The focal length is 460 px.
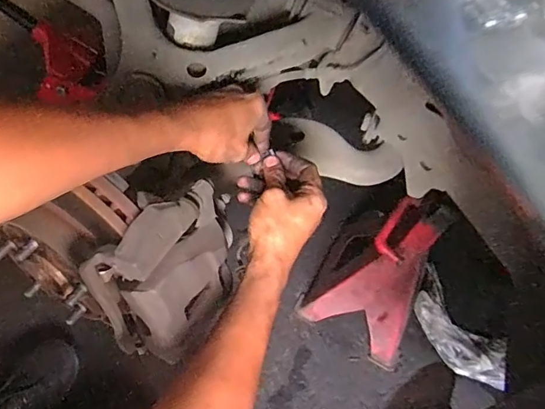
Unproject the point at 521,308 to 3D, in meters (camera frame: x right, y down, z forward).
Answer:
(0.464, 0.199, 0.955)

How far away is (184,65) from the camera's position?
477 millimetres

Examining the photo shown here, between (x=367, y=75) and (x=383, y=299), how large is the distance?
41.2 cm

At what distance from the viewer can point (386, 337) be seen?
86.0 centimetres

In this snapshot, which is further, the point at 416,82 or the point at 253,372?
the point at 416,82

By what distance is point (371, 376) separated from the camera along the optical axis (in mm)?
880

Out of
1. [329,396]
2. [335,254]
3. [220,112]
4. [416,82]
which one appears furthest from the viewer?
[335,254]

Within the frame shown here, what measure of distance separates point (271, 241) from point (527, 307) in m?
0.703

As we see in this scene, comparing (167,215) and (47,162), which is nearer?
(47,162)

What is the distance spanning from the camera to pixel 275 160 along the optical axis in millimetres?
532

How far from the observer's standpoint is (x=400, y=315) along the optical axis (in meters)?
0.840

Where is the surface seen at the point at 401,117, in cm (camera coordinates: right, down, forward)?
(15.6, -10.7, 60.5)

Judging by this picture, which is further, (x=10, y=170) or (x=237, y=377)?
(x=237, y=377)

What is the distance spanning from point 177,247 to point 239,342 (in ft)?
0.331

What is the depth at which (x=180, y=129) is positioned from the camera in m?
0.383

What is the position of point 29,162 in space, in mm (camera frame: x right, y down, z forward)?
(-161, -29, 283)

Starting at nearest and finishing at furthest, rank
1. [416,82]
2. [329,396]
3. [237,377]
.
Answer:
[237,377]
[416,82]
[329,396]

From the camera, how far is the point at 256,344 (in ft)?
1.314

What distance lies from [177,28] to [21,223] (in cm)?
27.1

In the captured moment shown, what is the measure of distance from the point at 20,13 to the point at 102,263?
30.98 inches

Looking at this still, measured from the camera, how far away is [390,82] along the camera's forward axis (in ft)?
1.908

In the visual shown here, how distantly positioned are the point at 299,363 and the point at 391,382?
0.171 m

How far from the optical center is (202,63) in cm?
48.2
